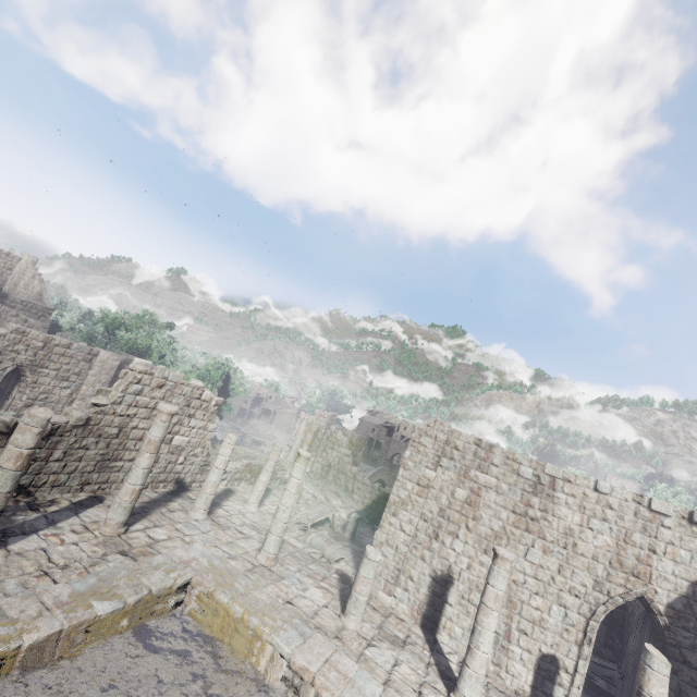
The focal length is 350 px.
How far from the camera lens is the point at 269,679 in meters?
7.81

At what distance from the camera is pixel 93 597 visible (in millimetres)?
7566

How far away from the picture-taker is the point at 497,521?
40.5 feet

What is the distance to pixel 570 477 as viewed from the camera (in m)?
12.0

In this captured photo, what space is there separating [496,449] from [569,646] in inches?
235

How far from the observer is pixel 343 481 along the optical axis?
24.5 m

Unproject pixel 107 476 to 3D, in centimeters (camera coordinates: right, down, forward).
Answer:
(-881, 467, 1273)

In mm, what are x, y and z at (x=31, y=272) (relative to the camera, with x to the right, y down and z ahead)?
(-35897, -8559, 39406)

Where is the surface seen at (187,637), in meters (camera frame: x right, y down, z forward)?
(-3.75, 6.74, 8.12)

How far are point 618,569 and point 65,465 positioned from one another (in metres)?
17.9

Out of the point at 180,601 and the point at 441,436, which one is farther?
the point at 441,436

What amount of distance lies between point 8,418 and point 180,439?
241 inches

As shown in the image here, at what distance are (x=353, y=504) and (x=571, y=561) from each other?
46.1ft

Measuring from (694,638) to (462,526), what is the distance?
21.2 ft

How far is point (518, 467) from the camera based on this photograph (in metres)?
12.5

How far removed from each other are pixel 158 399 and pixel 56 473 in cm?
378

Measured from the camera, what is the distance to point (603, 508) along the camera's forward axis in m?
11.4

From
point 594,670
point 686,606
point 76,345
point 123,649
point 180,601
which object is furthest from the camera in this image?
point 76,345

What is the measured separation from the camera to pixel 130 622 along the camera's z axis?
7914 mm

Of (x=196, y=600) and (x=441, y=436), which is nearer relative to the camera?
(x=196, y=600)

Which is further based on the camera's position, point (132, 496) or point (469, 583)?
point (469, 583)

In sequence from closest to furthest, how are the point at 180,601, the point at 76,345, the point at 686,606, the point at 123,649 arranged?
the point at 123,649 < the point at 180,601 < the point at 686,606 < the point at 76,345

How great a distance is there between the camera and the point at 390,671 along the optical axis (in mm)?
9250
